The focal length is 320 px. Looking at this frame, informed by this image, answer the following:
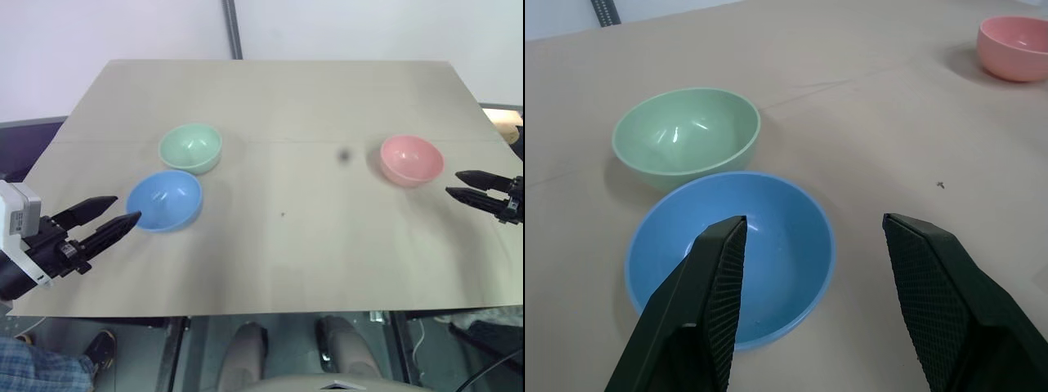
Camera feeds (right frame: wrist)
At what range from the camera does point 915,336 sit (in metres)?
0.08

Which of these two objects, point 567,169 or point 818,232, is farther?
point 567,169

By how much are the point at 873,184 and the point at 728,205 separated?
147 mm

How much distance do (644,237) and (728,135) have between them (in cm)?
16.5

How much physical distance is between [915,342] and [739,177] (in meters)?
0.20

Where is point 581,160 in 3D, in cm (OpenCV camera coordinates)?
(-23.0, -4.2, 35.6)

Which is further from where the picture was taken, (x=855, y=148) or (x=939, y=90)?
(x=939, y=90)

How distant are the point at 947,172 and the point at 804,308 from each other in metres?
0.22

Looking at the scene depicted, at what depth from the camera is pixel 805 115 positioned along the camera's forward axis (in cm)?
40.6

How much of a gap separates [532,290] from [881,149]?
34.8cm

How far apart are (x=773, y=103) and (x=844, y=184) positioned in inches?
6.68

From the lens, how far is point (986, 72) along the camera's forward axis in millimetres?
476

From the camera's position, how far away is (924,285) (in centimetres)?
7.5

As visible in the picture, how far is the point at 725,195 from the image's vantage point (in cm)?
26.8

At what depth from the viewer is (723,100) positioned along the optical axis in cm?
35.4

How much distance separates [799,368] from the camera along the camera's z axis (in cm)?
21.1

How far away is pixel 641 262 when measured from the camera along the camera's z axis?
0.22m

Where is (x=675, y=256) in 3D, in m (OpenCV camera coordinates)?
(-0.084, 0.044, 0.241)

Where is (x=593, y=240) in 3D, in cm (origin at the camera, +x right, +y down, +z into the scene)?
(-17.1, 3.8, 28.1)

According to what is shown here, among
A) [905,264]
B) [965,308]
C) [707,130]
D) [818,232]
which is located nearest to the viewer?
[965,308]

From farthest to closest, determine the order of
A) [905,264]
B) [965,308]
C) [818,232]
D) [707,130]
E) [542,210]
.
[707,130], [542,210], [818,232], [905,264], [965,308]

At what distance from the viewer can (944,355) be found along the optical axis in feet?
0.22
